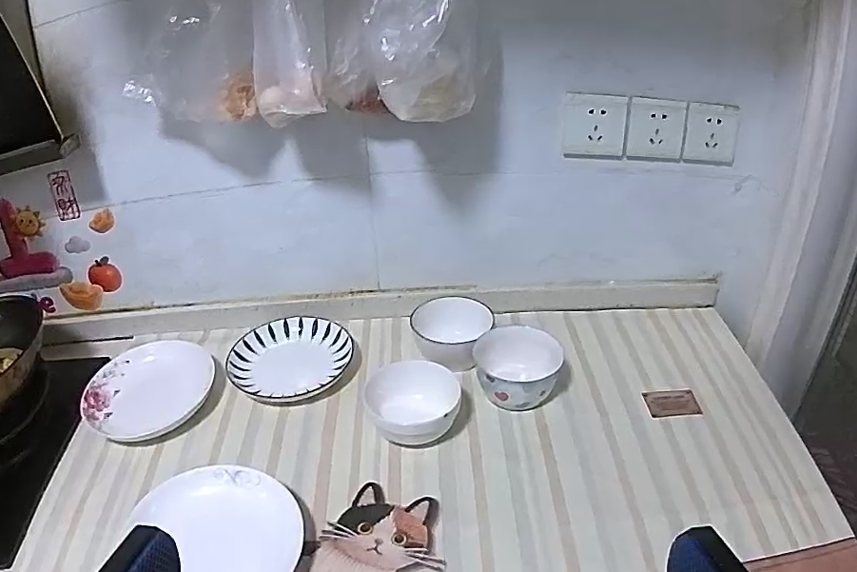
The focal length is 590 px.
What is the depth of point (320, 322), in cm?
86.1
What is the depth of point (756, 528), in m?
0.56
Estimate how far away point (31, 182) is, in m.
0.71
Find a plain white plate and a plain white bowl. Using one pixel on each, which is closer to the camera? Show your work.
Plain white plate: at (234, 525), depth ≈ 59.3 cm
Plain white bowl: at (408, 397), depth ≈ 73.5 cm
Comparison: 59.3 < 73.5
Answer: plain white plate
